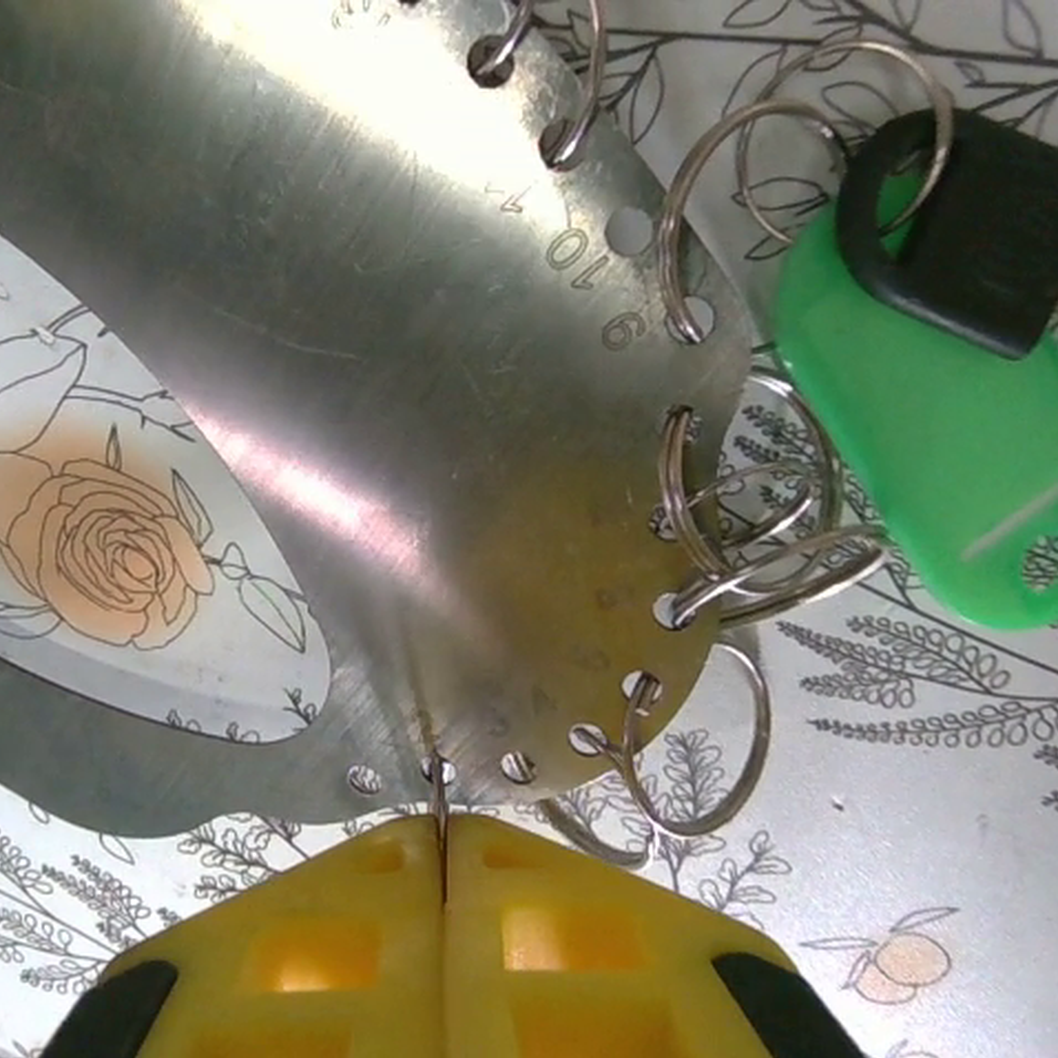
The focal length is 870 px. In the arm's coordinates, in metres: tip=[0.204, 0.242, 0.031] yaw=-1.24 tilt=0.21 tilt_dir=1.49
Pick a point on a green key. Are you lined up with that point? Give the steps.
Green key: pixel (935, 423)
Where the gripper would land: (466, 767)
Error right in the picture ≈ 0.046 m
Error up in the picture ≈ 0.047 m
Picture right, in the arm's axes = (cos(yaw), sin(yaw)) = (cos(-1.24), sin(-1.24)) = (0.325, -0.946)
Picture up, in the arm's axes = (-sin(yaw), cos(yaw)) = (0.946, 0.325)
Move = error right × picture right + error up × picture up = 0.046 × (0.325, -0.946) + 0.047 × (0.946, 0.325) = (0.059, -0.028) m
New position = tip + move = (0.204, 0.242) + (0.059, -0.028) = (0.263, 0.214) m
Length of the move = √(0.059² + (-0.028)²) = 0.065 m
Lined up (within 0.02 m)? 0.065 ≥ 0.02, so no
